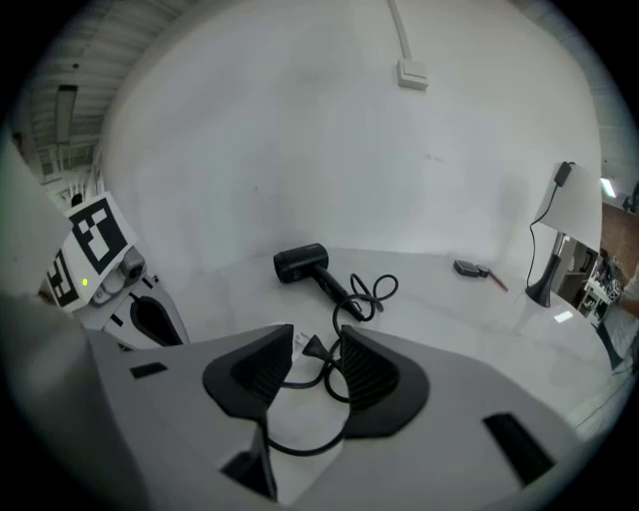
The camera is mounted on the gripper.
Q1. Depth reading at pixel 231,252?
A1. Maybe 62.5 cm.

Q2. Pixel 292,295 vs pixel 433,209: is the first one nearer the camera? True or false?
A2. True.

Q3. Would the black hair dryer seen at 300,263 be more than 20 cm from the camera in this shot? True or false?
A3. True.

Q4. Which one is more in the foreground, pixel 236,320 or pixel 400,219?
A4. Pixel 236,320 is closer.

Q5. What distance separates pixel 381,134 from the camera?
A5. 35.4 cm.

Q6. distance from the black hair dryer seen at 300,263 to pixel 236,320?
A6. It's about 16.5 cm.

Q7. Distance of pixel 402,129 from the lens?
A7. That's 33.4 cm.

